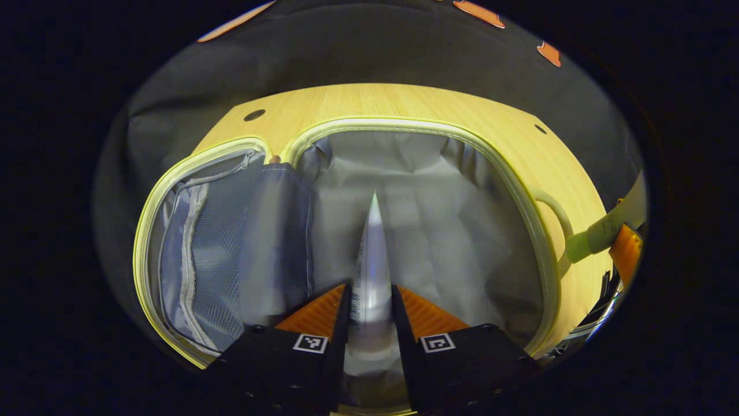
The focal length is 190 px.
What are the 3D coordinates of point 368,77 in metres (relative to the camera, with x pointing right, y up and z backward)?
(-0.001, 0.401, -0.366)

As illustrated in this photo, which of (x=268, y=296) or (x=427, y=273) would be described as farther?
(x=427, y=273)

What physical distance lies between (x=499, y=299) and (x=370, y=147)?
0.775ft

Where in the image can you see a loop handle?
[557,214]

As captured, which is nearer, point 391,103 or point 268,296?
point 268,296

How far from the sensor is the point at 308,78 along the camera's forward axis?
0.339 m

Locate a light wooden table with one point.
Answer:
(369,101)

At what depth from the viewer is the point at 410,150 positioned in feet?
0.663

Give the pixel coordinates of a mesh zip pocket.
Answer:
(213, 254)

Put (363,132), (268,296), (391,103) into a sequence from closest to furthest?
(268,296), (363,132), (391,103)

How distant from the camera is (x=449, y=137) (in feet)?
0.589

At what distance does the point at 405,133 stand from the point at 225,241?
23.0cm

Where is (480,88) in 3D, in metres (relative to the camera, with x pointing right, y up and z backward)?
(0.347, 0.434, -0.369)

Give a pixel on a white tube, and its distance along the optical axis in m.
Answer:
(372, 271), 0.126 m

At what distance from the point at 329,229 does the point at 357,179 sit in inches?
3.02

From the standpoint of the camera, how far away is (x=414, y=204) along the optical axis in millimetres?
199

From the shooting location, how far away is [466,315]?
0.447ft

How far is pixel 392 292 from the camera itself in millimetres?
131

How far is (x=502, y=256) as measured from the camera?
0.482 feet

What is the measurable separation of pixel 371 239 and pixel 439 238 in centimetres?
8.4

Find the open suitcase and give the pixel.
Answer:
(542,231)

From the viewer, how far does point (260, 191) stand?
0.127 metres
